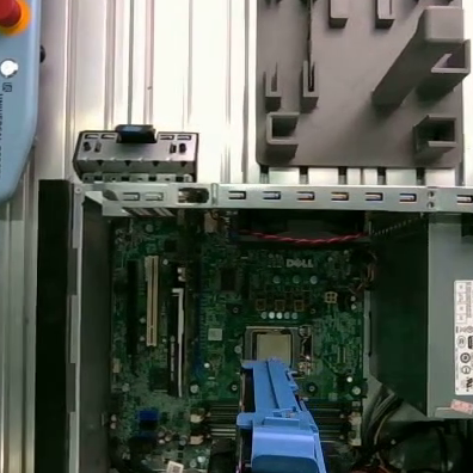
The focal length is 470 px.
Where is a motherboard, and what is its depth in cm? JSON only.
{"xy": [214, 296], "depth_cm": 45.7}
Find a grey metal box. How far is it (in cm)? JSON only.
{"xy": [431, 252], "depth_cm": 31.9}
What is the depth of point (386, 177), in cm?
47.8
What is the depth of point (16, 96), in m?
0.43
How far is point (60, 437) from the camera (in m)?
0.30
